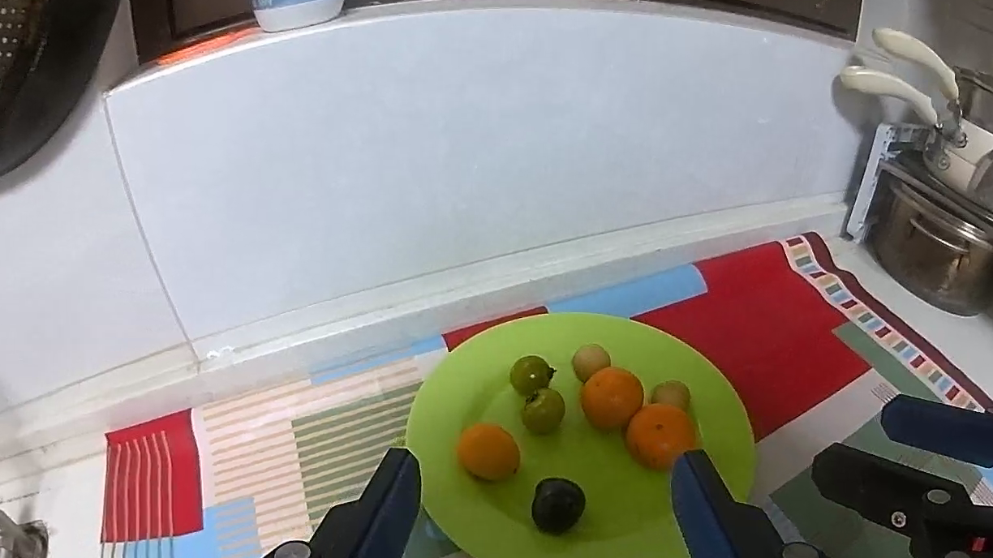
Please compute the straight-line distance between the green plate near (625, 539) and the dark fruit near (558, 499). [centimetres] Leave out the unit.
4.5
So how far away from us is the dark fruit near (558, 499) in this picture in centimetres? Leave out the unit.
25.4
How wide does the hand have to open to take the dark fruit near (558, 499) in centimetres? Leave out the unit.
2.7
